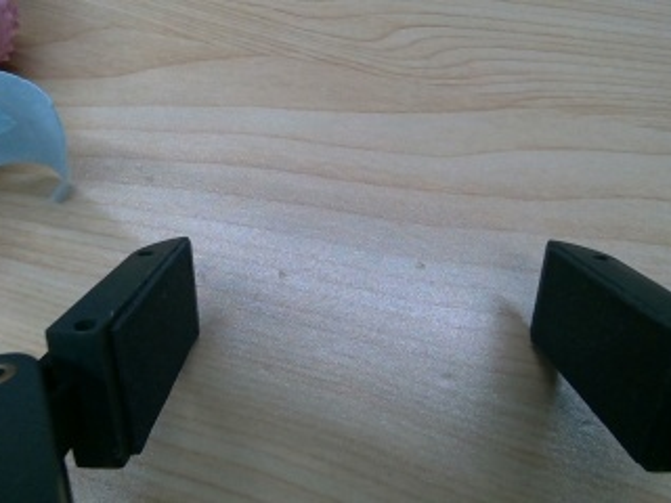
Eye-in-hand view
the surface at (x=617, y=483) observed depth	8.8 centimeters
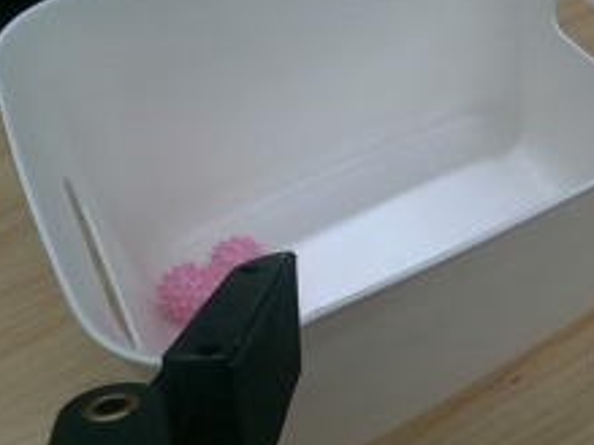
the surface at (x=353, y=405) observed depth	21.6 centimeters
